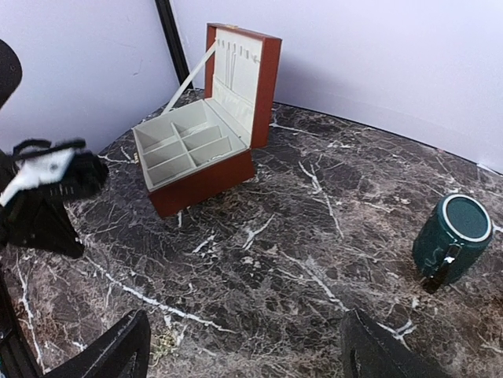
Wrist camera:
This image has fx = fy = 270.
[request] The wooden box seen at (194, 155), the dark green mug: which is nearer to the fingertips?
[reply] the dark green mug
